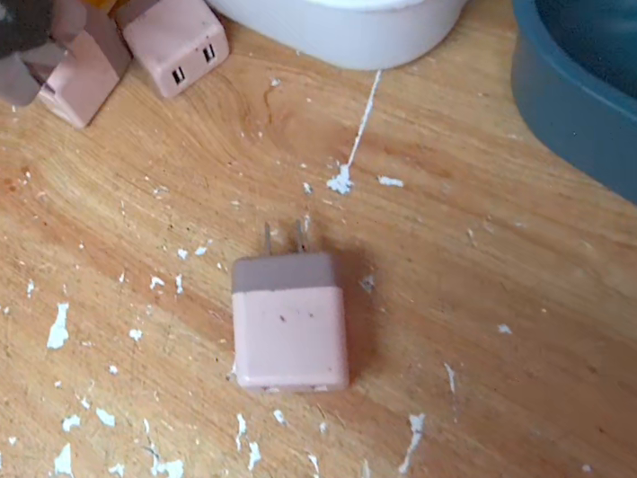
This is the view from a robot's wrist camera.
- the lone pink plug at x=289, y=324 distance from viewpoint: 9.0 inches
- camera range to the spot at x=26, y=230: 10.9 inches
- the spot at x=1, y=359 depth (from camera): 10.1 inches
